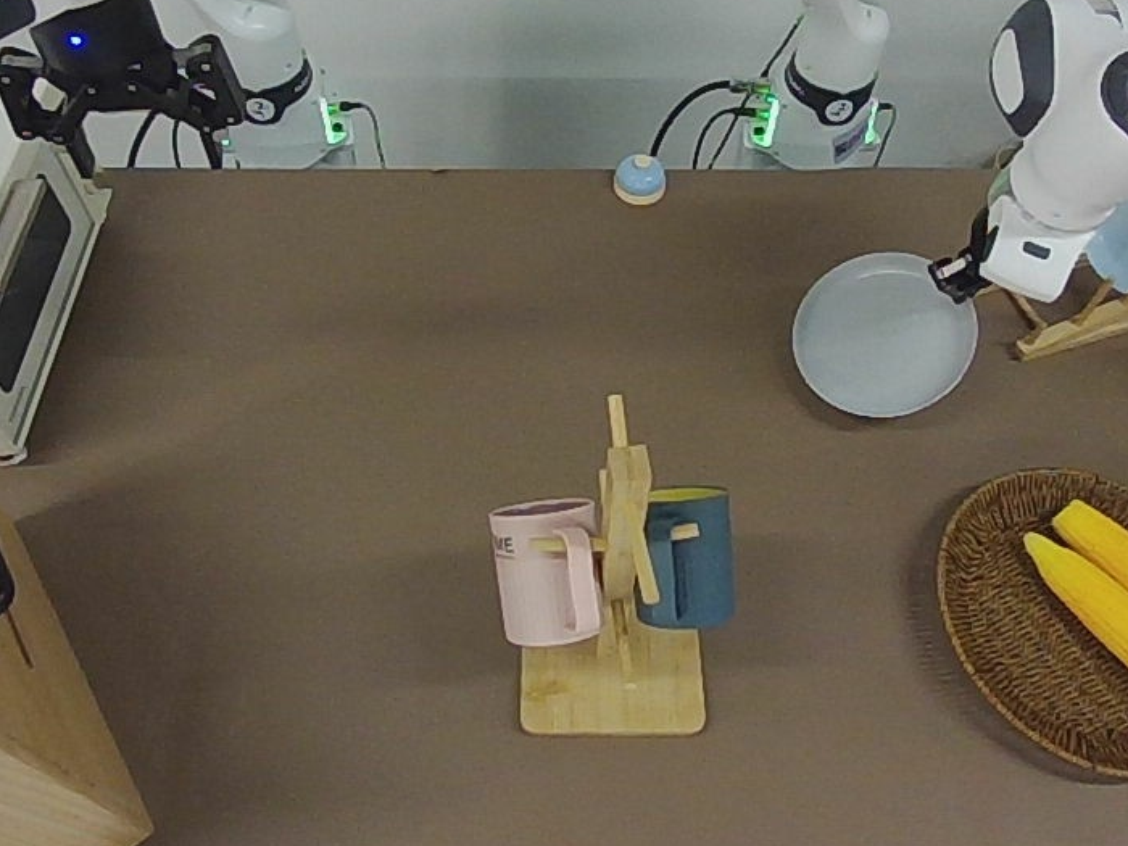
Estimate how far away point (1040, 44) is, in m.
0.76
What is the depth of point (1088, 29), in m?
0.74
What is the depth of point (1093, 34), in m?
0.74
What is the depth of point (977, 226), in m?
0.90
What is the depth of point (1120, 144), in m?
0.70
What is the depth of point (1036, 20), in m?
0.77
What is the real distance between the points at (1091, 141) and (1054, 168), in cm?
4.5
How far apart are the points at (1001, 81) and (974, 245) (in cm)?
16.1
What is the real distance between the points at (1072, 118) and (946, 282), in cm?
23.8
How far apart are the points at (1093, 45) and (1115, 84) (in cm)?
4.9
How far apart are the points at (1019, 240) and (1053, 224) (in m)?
0.03
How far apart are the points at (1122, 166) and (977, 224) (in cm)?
18.6
